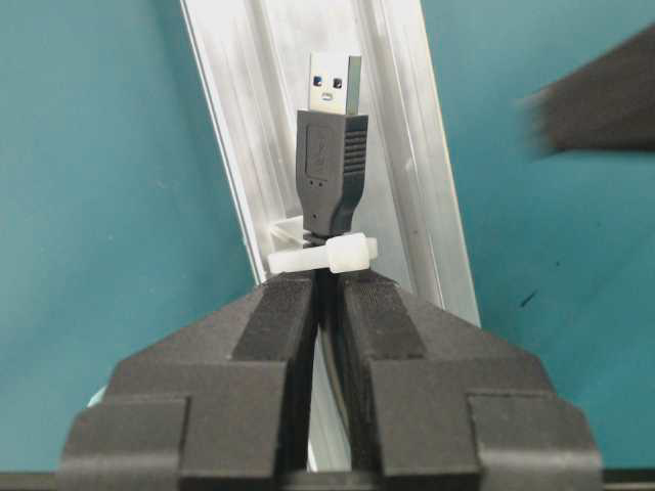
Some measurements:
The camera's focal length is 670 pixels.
> Of the surface at column 206, row 382 and the surface at column 395, row 173, which lies nearer to the camera?
The surface at column 206, row 382.
> Need depth of the surface at column 528, row 35 from the camera.
Approx. 20.8 cm.
> Range to the surface at column 25, row 169?
Approx. 18.4 cm.
> I'd like to know which is nearer the camera: the surface at column 162, row 172 or the surface at column 638, row 318.
The surface at column 162, row 172.
